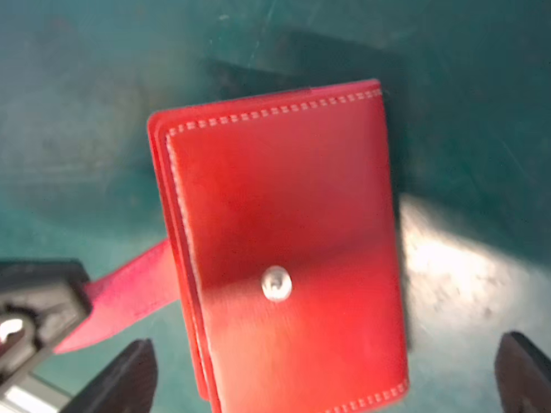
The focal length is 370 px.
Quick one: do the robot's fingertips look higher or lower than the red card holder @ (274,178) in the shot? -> lower
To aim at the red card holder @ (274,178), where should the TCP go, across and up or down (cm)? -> left by 1 cm, up by 3 cm
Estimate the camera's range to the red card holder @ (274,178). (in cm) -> 11 cm
